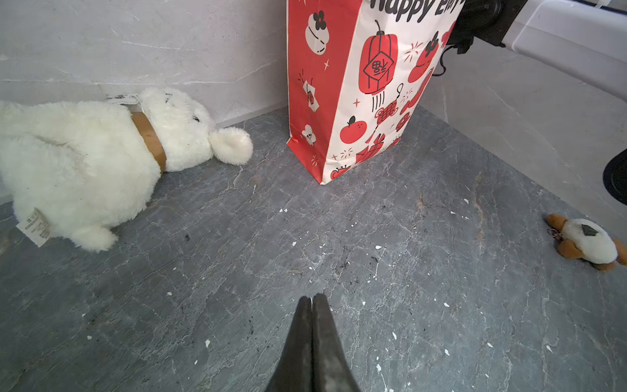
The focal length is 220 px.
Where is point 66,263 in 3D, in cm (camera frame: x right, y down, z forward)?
(-28.6, 8.6, 25.4)

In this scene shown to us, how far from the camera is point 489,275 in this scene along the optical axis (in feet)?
1.046

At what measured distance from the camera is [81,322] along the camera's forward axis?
22.6 centimetres

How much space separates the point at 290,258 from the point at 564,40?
1.348ft

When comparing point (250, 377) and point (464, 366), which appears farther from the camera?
point (464, 366)

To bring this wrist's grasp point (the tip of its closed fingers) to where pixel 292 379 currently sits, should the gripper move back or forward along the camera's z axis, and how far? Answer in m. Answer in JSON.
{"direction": "back", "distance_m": 0.037}

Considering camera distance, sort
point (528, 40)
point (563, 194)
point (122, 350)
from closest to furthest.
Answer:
point (122, 350) < point (528, 40) < point (563, 194)

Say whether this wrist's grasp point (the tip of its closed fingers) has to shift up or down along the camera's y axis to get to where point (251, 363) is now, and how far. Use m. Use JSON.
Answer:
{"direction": "down", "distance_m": 0.120}

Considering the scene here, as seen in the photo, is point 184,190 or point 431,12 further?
point 184,190

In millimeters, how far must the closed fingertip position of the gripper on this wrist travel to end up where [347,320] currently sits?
197

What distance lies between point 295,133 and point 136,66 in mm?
248

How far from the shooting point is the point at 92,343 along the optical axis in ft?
0.712

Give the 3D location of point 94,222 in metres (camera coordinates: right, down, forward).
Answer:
(-0.247, 0.040, 0.247)

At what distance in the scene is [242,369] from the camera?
22.1cm

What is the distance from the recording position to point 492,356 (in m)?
0.258

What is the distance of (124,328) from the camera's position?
227 millimetres

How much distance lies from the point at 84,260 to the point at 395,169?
0.474m

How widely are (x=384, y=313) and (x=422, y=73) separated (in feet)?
1.021

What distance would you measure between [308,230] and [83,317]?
0.852ft

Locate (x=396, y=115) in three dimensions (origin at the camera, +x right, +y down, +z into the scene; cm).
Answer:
(13.7, -10.8, 36.1)

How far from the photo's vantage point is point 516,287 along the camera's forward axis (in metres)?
0.314

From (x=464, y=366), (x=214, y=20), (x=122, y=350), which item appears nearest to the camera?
(x=122, y=350)

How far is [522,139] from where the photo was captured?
49.8 centimetres

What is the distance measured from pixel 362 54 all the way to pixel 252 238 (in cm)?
25.0

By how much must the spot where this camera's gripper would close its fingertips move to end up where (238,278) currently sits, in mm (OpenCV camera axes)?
(-91, 56, 176)

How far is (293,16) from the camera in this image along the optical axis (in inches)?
10.50

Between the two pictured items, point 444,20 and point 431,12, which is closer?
point 431,12
